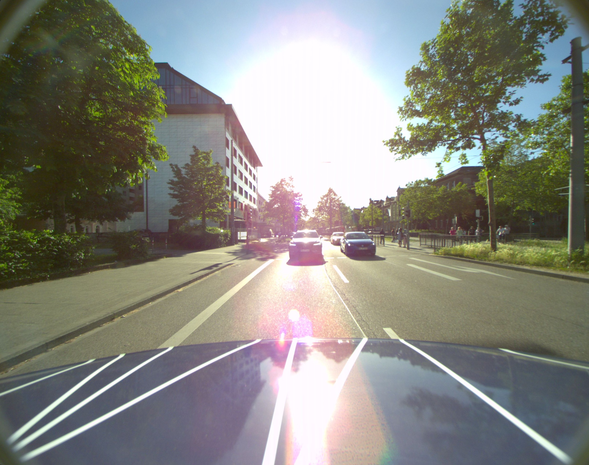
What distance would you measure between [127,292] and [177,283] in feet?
4.12

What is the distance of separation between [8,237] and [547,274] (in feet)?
51.6

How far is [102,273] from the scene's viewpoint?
25.8 feet

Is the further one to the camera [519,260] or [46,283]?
[519,260]

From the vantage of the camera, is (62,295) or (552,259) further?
(552,259)

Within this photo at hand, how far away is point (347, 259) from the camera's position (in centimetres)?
1171

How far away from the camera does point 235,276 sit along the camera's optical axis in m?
8.11

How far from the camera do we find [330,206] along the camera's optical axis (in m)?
53.5

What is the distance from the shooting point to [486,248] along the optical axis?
32.7 feet

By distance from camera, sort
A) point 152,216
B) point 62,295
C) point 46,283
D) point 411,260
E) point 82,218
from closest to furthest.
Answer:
point 62,295
point 46,283
point 411,260
point 82,218
point 152,216

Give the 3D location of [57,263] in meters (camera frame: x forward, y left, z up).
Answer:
(6.75, 7.77, -0.92)

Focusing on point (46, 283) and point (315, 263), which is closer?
point (46, 283)

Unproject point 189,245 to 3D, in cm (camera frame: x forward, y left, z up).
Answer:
(1722, 884, -89)

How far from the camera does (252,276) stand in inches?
315

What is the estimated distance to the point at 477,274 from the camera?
23.4ft

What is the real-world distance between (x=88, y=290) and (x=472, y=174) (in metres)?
70.1

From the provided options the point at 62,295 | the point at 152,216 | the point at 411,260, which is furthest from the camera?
the point at 152,216

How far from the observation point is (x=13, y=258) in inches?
219

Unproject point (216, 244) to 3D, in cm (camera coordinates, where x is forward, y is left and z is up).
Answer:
(1965, 751, -89)

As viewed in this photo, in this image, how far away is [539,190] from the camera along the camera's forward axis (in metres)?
24.7

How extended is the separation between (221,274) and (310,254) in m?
5.21

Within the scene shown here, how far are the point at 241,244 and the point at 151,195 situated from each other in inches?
705

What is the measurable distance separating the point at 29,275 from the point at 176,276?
3648mm
